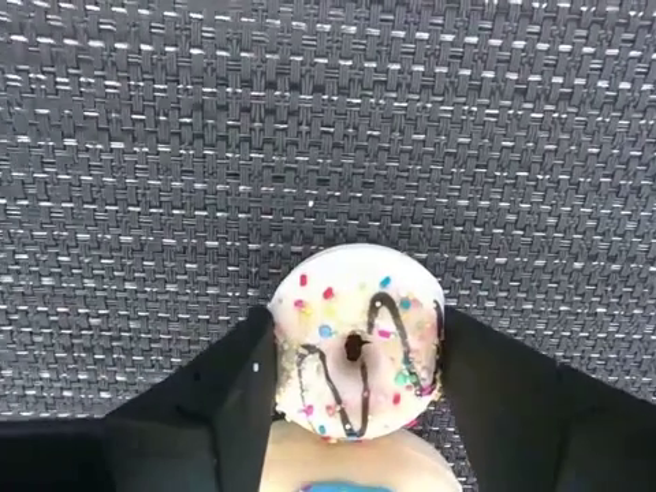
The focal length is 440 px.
Are the camera and the spot at x=3, y=347 separated by more than 60 mm? (Y/N)
Y
Are the camera and the spot at x=312, y=335 separated by more than 200 mm? (Y/N)
N
Are the camera and the spot at x=216, y=366 separated by more than 200 mm? (Y/N)
N
Are the camera and the spot at x=491, y=316 separated by more than 70 mm? (Y/N)
Y
Are the camera and the spot at x=479, y=387 separated by more than 200 mm? (Y/N)
N
Are the camera and the spot at x=70, y=77 separated by more than 160 mm? (Y/N)
N
Camera-to-spot at x=422, y=51 range?
about 98 mm
